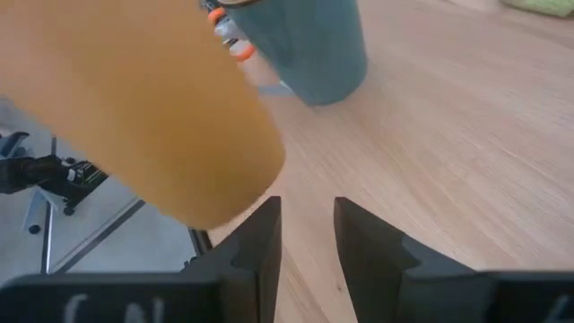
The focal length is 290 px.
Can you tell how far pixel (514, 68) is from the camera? Close to 35.5 cm.
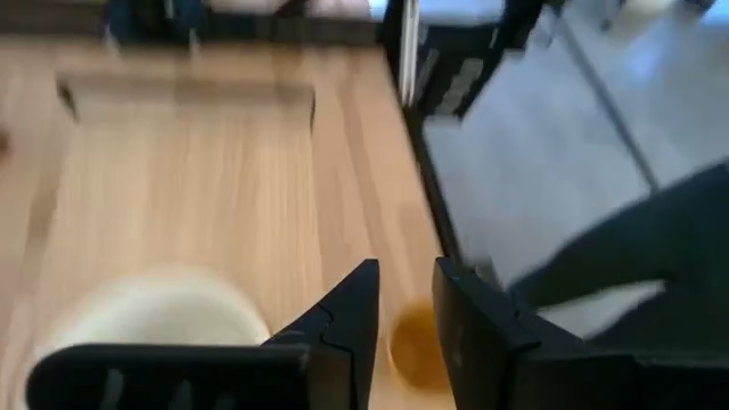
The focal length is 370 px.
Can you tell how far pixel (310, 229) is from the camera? Close to 31.4 cm.
